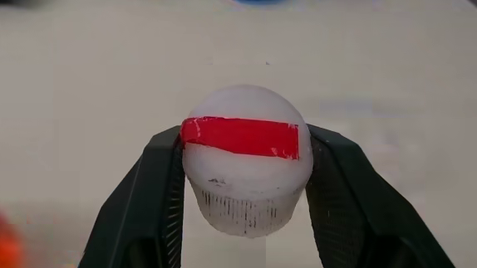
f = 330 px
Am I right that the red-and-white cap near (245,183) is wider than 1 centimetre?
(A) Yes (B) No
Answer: (A) Yes
